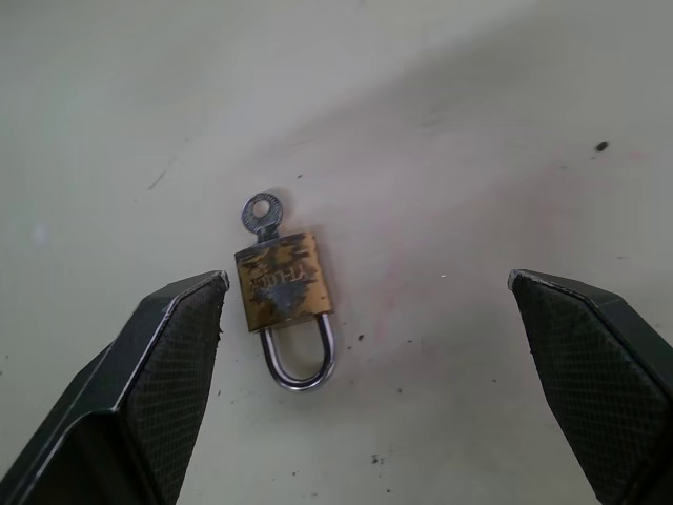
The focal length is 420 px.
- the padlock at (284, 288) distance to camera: 11.2 centimetres
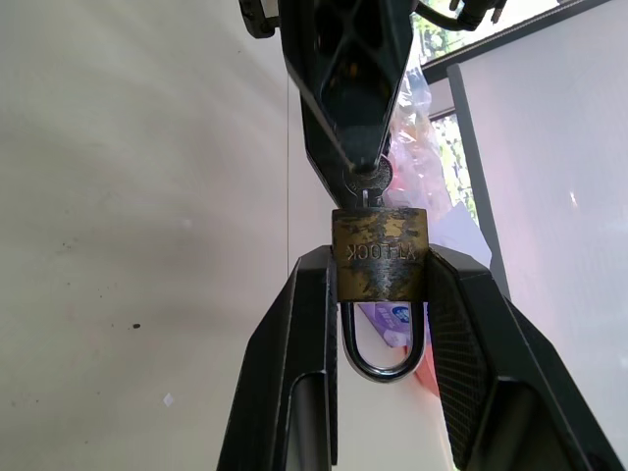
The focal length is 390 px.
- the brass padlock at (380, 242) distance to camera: 9.8 centimetres
